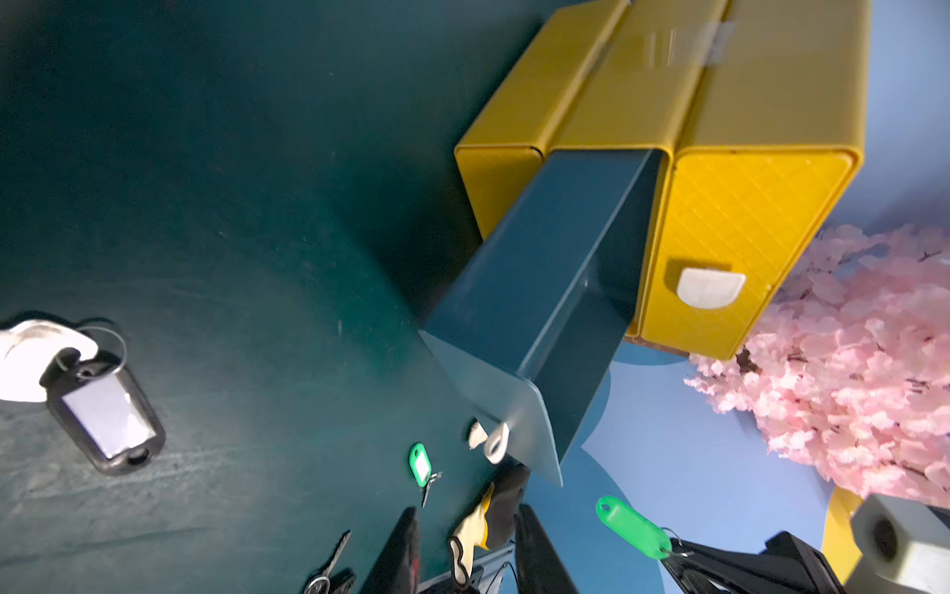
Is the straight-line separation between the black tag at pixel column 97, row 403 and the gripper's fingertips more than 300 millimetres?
no
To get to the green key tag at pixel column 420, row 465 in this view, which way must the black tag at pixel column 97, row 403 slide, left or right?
right
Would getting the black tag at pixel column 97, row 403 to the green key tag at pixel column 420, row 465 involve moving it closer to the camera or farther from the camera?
farther
